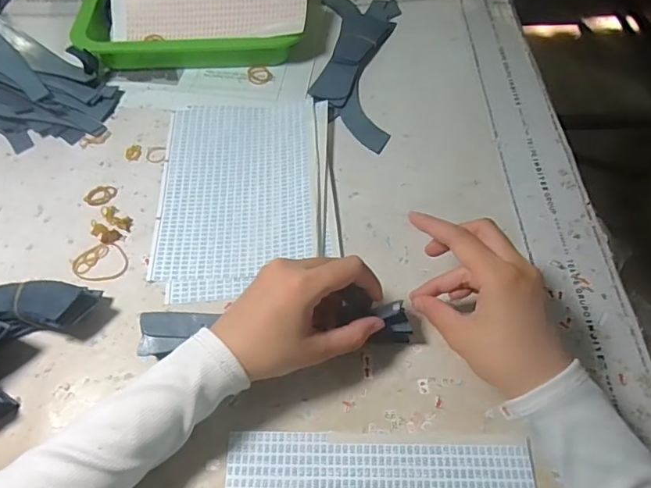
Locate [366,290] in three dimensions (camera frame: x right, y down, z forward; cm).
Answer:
(2.9, 3.3, 34.3)

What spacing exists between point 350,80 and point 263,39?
10.4 centimetres

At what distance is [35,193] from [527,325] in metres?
0.442

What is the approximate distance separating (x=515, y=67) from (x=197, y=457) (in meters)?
0.503

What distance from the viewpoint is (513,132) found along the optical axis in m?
0.498

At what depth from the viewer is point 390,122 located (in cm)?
51.6

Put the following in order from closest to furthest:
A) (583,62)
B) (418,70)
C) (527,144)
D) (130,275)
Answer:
1. (130,275)
2. (527,144)
3. (418,70)
4. (583,62)

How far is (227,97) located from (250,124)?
5.0 cm

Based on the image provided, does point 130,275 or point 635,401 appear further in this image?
point 130,275

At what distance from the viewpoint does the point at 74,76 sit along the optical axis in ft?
1.741

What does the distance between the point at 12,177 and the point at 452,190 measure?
1.402 ft

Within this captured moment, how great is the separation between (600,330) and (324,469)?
236mm

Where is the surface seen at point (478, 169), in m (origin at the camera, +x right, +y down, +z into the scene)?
(0.147, -0.072, 0.475)

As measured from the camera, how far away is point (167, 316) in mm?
356

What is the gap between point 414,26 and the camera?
599mm

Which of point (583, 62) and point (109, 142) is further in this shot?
point (583, 62)

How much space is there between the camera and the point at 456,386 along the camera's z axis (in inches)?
14.11

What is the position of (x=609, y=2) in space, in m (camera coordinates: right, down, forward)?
(1.151, -0.976, 2.039)

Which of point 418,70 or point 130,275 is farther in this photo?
point 418,70

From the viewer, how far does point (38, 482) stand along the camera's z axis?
0.262 m

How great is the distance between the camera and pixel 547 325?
11.43 inches

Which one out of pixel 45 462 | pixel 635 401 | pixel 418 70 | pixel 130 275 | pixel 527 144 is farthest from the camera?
pixel 418 70

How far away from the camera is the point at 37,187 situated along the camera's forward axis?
46.5 centimetres
